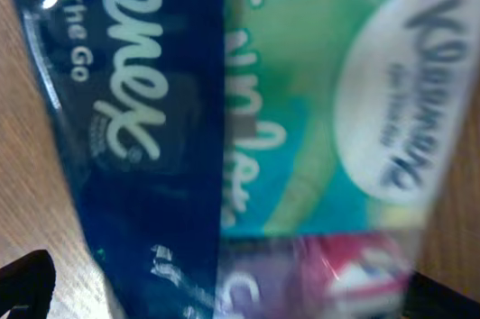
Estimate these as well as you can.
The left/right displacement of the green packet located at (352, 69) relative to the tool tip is 1.9 in to the right.
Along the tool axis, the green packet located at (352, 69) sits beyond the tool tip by 1.2 in.
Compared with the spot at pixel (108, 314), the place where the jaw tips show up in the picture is higher.
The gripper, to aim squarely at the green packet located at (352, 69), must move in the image up.
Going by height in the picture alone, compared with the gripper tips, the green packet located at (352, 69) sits higher.
